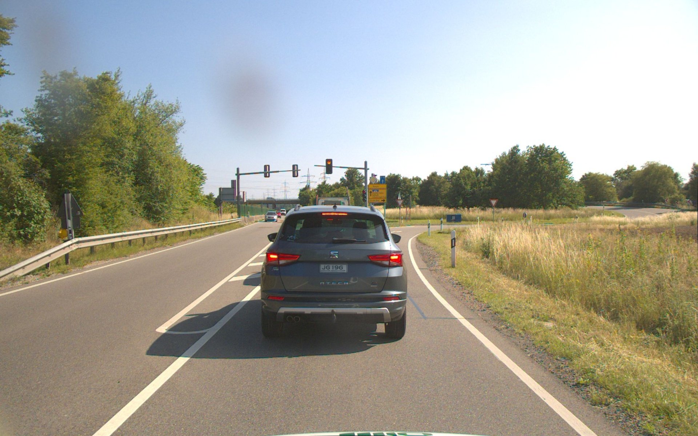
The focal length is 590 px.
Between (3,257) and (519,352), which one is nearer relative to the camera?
(519,352)

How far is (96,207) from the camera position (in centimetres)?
2615

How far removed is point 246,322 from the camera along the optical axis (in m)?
8.15

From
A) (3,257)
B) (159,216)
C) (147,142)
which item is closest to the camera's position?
(3,257)

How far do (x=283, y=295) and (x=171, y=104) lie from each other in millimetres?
33713

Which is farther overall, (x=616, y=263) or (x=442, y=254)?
(x=442, y=254)

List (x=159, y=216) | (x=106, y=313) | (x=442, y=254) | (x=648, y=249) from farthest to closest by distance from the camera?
(x=159, y=216), (x=442, y=254), (x=648, y=249), (x=106, y=313)

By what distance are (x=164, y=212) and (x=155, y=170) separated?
2.80 m

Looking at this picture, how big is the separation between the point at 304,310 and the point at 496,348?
2.26 meters

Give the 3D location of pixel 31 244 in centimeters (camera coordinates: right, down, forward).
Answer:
(-1088, 97, 1973)

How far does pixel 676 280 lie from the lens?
8.94m

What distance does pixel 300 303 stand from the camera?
659 cm

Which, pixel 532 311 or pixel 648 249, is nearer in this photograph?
pixel 532 311

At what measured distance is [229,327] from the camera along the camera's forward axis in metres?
7.91

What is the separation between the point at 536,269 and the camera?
14636 mm

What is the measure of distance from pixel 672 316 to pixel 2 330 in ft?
29.8

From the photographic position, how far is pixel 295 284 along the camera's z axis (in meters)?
6.66

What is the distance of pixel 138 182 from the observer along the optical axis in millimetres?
37594

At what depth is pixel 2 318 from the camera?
8.54m

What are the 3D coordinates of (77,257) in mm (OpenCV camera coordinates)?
(-9227, 1365, 19566)

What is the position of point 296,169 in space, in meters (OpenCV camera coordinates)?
(-6.85, -5.02, 68.45)

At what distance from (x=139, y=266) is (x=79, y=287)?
14.9 ft

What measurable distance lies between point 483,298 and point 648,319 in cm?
282
